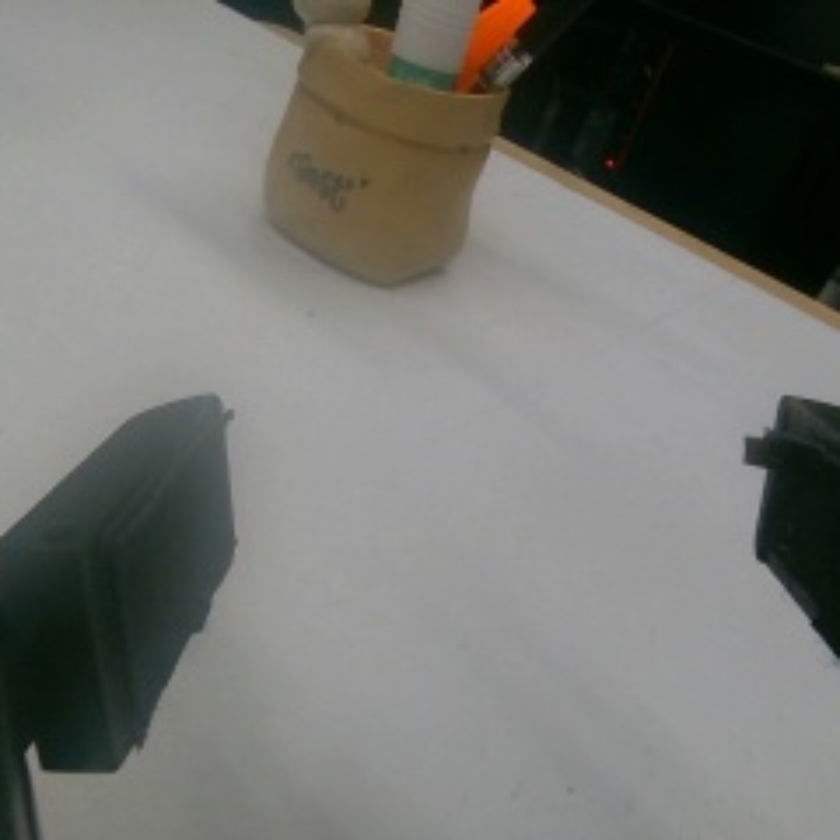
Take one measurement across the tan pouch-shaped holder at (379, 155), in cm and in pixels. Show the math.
Physical size: about 7.6 cm
Edges: (280, 124), (469, 188)
Apparent size = sqrt((469 - 280)^2 + (188 - 124)^2) = 200 px
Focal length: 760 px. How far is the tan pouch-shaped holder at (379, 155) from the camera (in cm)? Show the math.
Distance = focal length * physical size / apparent size = 760 * 7.6 / 200 = 28.9 cm
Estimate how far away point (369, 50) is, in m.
0.278
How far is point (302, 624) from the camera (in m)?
0.164
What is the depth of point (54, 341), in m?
0.218
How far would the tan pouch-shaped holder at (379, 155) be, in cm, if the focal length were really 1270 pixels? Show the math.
Distance = focal length * physical size / apparent size = 1270 * 7.6 / 200 = 48.3 cm
